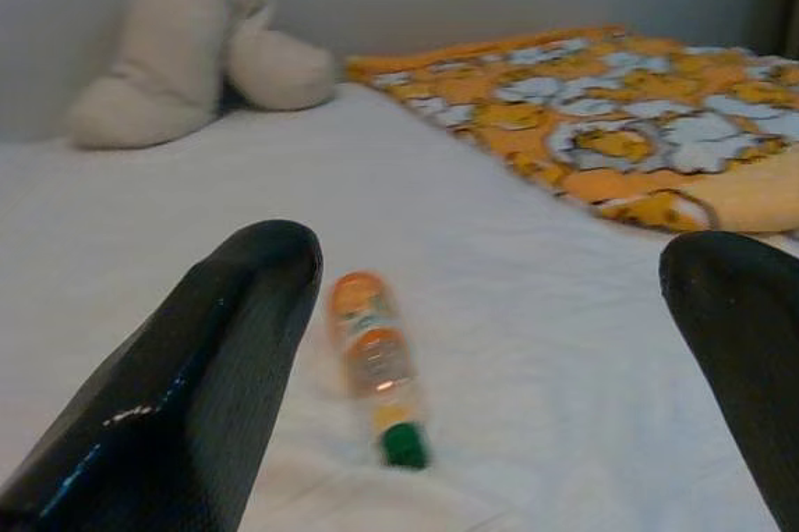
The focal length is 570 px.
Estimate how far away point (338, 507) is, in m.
0.350
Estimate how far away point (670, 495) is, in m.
0.346
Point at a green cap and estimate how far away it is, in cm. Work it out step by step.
Pixel: (405, 446)
Opposite edges: (381, 446), (424, 446)
Apparent span = 424 − 381 = 43 px
Actual span ≈ 2.9 cm
Distance from the camera = focal length × actual span ÷ apparent span = 570 × 2.9 ÷ 43 = 38.4 cm
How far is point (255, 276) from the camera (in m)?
0.077
